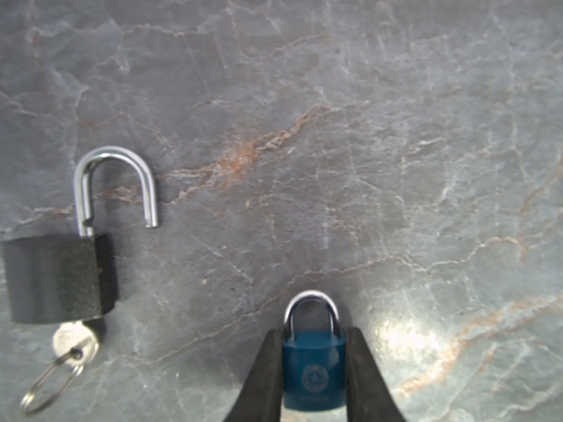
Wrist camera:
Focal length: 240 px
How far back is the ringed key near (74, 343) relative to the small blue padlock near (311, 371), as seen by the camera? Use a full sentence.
The distance from the camera to the ringed key near (74, 343) minus the distance to the small blue padlock near (311, 371) comes out to 2.1 centimetres.
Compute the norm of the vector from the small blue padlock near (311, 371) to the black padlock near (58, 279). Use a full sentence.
The small blue padlock near (311, 371) and the black padlock near (58, 279) are 9.4 centimetres apart.
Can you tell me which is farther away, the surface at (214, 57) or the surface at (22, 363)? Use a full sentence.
In this photo, of the surface at (214, 57) and the surface at (22, 363), the more distant one is the surface at (22, 363).
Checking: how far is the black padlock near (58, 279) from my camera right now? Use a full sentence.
The distance between the lens and the black padlock near (58, 279) is 9.5 centimetres.
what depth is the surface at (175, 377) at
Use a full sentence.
The camera is separated from the surface at (175, 377) by 10.7 centimetres.
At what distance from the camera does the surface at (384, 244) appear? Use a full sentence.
In camera coordinates, the surface at (384, 244) has a depth of 9.2 centimetres.
